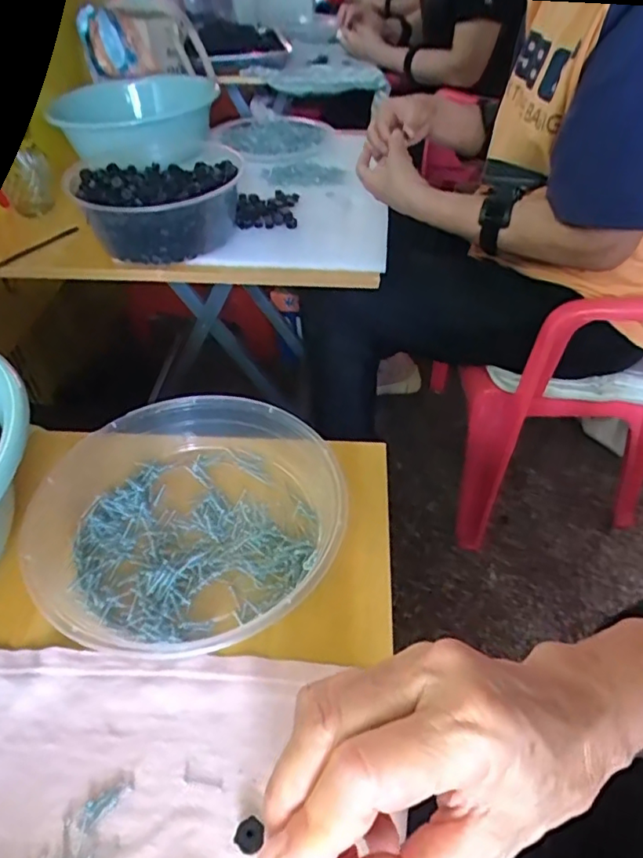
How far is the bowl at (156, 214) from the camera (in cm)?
77.6
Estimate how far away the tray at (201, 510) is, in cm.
39.3
